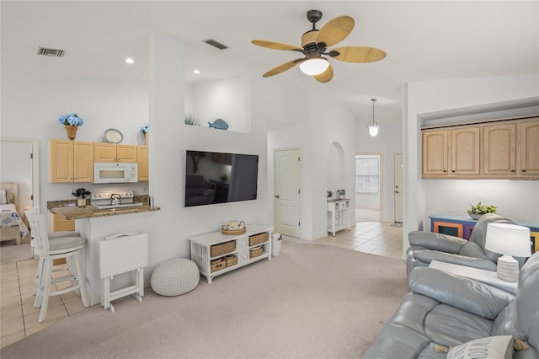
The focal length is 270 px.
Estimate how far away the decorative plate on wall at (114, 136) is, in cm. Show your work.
Opposite edges: (103, 136), (123, 136)
Real size: about 35.8 cm
Size in pixels = 123 - 103 = 20 px
Distance from the camera = focal length * real size / size in pixels = 270 * 35.8 / 20 = 483.3 cm
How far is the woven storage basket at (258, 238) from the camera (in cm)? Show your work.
Opposite edges: (248, 241), (268, 236)
Real size: about 32.3 cm
Size in pixels = sqrt((268 - 248)^2 + (241 - 236)^2) = 21 px
Distance from the camera = focal length * real size / size in pixels = 270 * 32.3 / 21 = 415.3 cm
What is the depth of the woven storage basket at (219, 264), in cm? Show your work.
Opposite edges: (210, 267), (226, 262)
Real size: about 22.3 cm
Size in pixels = sqrt((226 - 210)^2 + (267 - 262)^2) = 17 px
Distance from the camera = focal length * real size / size in pixels = 270 * 22.3 / 17 = 354.2 cm
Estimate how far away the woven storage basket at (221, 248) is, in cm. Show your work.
Opposite edges: (210, 251), (235, 244)
Real size: about 36.5 cm
Size in pixels = sqrt((235 - 210)^2 + (251 - 244)^2) = 26 px
Distance from the camera = focal length * real size / size in pixels = 270 * 36.5 / 26 = 379.0 cm
